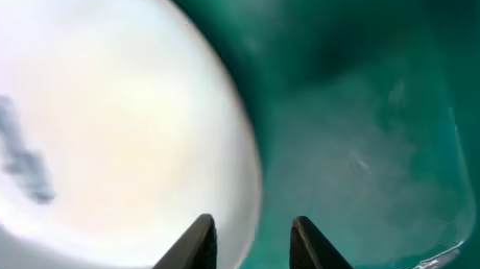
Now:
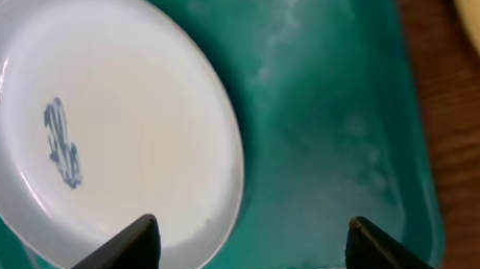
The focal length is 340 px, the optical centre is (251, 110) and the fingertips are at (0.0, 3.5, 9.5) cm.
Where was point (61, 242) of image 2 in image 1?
[43, 267]
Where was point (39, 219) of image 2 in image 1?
[10, 244]
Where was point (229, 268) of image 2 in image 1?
out of view
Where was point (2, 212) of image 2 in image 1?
out of view
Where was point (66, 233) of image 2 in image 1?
[49, 257]
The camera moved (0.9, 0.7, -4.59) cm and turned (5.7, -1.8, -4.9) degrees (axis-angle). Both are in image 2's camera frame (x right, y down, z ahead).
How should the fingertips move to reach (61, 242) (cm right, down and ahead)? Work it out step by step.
In image 1: (43, 267)
Lens distortion: small
With the camera's turn undone = (43, 267) rotated by (-5.7, 1.8, 4.9) degrees = (33, 288)
Shift in y = 288 - 242 = 46 px
Pixels from centre = 288 - 110 = 178 px
Depth = (focal length * move down - pixels from centre * move ahead) / shift = (340 * 0.7 - 178 * (-4.59)) / 46 = (238 - (-817.02)) / 46 = 1055.02 / 46 = 22.9 cm
Right of the camera: about -13.0 cm
Down from the camera: about 9.1 cm
Offset = (right, down, depth) - fingertips = (-13.0, 9.1, 22.9) - (0.0, 3.5, 9.5) = (-13.0, 5.6, 13.4) cm
Would closing now pinch that exact spot? no
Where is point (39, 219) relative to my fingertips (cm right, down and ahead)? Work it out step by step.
In image 1: (10, 244)
Lens distortion: small
With the camera's turn undone = (10, 244) rotated by (-5.7, 1.8, 4.9) degrees = (4, 260)
Shift in y = 260 - 219 = 41 px
Pixels from centre = 260 - 110 = 150 px
Depth = (focal length * move down - pixels from centre * move ahead) / shift = (340 * 0.7 - 150 * (-4.59)) / 41 = (238 - (-688.5)) / 41 = 926.5 / 41 = 22.6 cm
Right of the camera: about -14.3 cm
Down from the camera: about 7.4 cm
Offset = (right, down, depth) - fingertips = (-14.3, 7.4, 22.6) - (0.0, 3.5, 9.5) = (-14.3, 3.9, 13.1) cm
Would closing now pinch that exact spot? no
